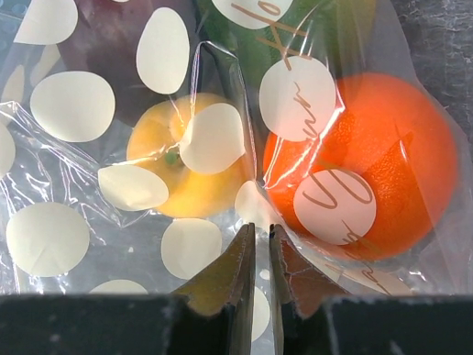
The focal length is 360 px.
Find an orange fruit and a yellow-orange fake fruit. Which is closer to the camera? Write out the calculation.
Orange fruit: at (389, 136), depth ~ 12.1 cm
Yellow-orange fake fruit: at (199, 195), depth ~ 14.7 cm
Compare the depths: 12.1 < 14.7
Answer: orange fruit
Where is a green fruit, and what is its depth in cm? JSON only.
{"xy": [332, 10], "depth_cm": 11.9}
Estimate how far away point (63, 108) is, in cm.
13.5
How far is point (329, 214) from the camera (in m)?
0.128
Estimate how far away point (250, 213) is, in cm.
14.9
